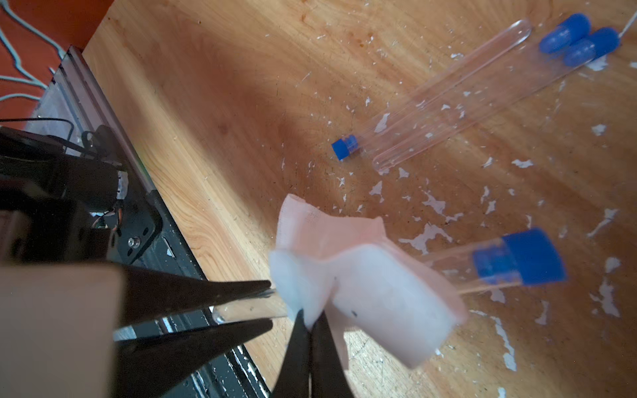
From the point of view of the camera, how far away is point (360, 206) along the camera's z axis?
194 millimetres

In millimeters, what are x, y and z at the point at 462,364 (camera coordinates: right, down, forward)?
(106, 111, 156)

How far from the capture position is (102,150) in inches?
12.57

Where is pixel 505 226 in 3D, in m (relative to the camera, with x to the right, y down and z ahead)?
(0.137, 0.021, 0.157)

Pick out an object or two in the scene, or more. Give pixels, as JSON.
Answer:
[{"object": "crumpled white tissue", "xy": [366, 285]}]

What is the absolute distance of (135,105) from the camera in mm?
322

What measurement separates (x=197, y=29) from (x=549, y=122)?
1.244ft

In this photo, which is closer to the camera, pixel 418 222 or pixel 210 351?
pixel 210 351

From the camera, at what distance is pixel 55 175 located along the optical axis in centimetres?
22.6

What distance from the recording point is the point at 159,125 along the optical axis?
0.299 metres

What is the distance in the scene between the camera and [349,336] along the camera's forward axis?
0.184 meters

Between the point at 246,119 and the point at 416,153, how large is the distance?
0.177 metres

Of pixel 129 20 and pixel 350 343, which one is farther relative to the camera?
pixel 129 20

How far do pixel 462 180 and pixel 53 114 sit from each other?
0.640 meters

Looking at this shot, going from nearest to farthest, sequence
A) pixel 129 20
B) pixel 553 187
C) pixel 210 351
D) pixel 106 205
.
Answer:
pixel 210 351 < pixel 553 187 < pixel 106 205 < pixel 129 20

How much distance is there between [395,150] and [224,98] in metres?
0.203

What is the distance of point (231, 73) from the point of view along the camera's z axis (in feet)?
0.869

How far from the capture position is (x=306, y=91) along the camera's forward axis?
226 millimetres
